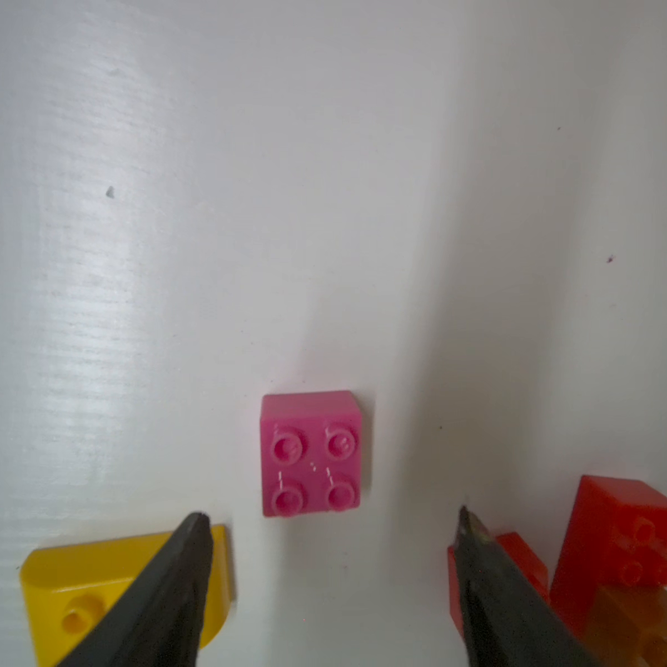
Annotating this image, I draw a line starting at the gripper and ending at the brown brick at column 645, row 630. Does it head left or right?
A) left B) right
B
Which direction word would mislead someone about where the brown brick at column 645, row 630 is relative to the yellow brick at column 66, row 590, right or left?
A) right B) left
B
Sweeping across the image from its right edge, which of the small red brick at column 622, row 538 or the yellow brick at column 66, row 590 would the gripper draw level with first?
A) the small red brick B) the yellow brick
A
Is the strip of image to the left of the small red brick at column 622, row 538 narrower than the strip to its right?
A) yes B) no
B
